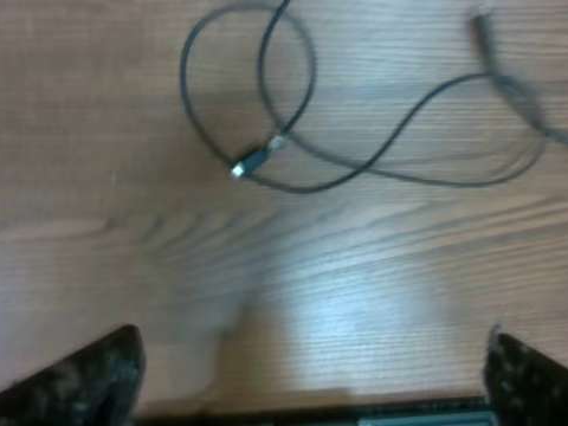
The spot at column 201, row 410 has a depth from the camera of 0.375 m.
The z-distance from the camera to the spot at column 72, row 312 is 0.343 m.
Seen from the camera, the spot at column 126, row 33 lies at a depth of 0.269 m.
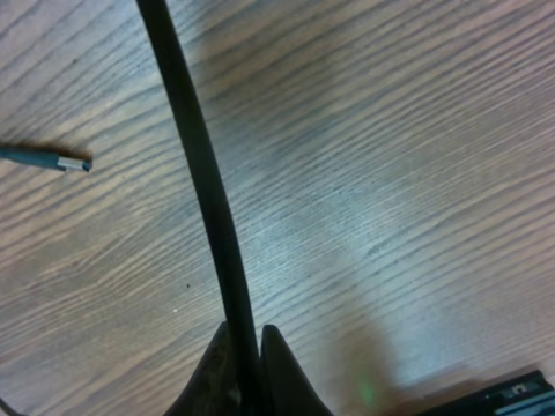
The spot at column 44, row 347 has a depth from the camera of 0.267 m.
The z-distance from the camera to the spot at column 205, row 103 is 0.194 m.
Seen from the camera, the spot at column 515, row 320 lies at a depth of 0.300 m.
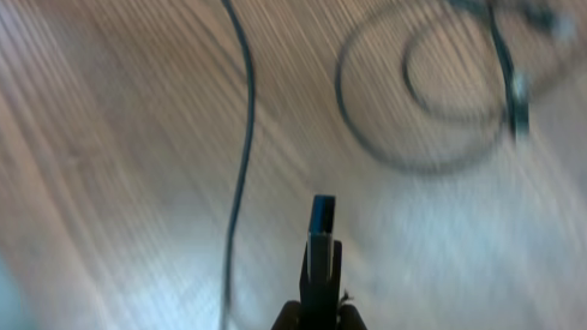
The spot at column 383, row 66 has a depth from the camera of 0.293 m.
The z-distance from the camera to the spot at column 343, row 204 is 0.297 m.
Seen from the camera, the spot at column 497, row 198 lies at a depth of 0.278 m.
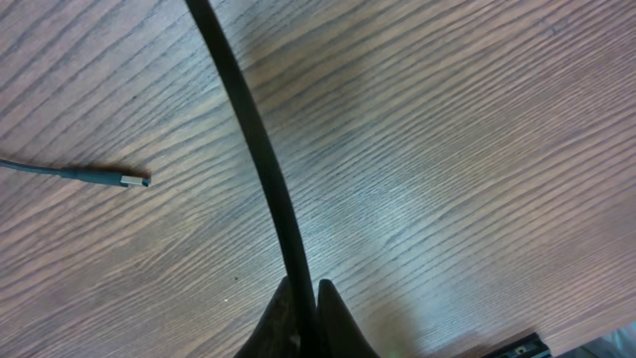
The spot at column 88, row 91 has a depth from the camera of 0.186 m.
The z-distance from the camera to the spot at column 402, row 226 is 0.253 m.
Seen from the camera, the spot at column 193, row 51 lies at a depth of 0.183 m.
